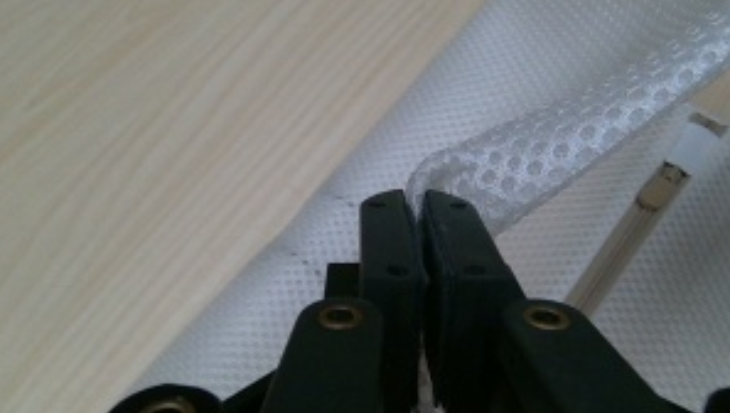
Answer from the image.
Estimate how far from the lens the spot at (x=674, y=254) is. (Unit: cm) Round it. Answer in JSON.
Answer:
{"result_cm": 22}
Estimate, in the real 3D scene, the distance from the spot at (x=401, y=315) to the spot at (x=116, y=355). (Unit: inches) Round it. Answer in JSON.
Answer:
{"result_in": 7}
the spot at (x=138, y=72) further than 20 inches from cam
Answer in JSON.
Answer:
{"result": false}
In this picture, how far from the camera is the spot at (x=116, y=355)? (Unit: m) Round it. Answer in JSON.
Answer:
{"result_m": 0.22}
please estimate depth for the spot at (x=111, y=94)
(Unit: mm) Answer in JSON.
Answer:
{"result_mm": 281}
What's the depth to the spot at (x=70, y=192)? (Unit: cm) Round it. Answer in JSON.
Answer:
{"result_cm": 26}
